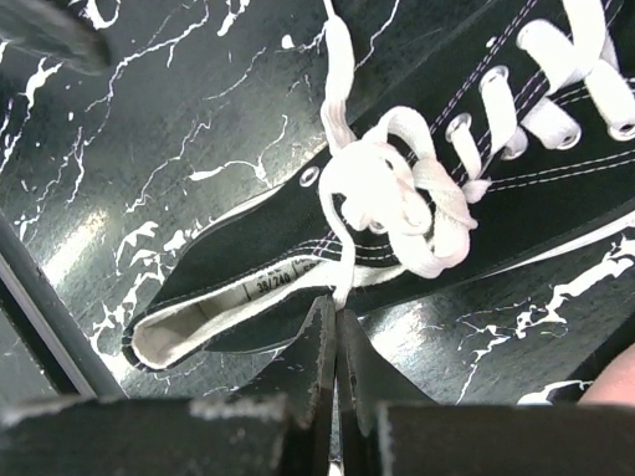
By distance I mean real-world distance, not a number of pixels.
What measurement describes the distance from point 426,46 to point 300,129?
6.3 centimetres

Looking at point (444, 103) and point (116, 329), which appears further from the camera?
point (116, 329)

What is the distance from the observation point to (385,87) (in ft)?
0.66

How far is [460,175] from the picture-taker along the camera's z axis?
0.13 meters

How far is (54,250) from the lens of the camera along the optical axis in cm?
28.6

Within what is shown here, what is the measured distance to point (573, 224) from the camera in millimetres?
155

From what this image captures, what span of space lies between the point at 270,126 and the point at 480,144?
115mm

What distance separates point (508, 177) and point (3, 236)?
293 mm

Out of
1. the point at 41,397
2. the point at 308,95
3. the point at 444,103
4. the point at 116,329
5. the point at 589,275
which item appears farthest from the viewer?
the point at 41,397

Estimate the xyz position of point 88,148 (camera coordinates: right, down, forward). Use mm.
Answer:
(-123, -48, 268)

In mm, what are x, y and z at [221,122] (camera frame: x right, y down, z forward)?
(-45, -54, 234)

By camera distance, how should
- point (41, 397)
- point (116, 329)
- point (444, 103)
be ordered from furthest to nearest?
point (41, 397) > point (116, 329) > point (444, 103)

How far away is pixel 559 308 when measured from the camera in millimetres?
183

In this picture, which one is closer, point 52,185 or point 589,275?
point 589,275

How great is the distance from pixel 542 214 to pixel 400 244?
0.06 meters

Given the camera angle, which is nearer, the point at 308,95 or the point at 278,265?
the point at 278,265

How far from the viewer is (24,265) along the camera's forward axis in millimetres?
299

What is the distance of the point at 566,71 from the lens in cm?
12.9

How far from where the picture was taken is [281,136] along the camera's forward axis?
8.76 inches

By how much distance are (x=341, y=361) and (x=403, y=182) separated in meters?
0.05

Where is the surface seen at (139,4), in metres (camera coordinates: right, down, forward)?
(-0.087, -0.115, 0.246)

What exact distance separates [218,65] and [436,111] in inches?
4.75

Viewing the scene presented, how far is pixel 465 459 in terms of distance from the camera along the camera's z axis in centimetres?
3.1
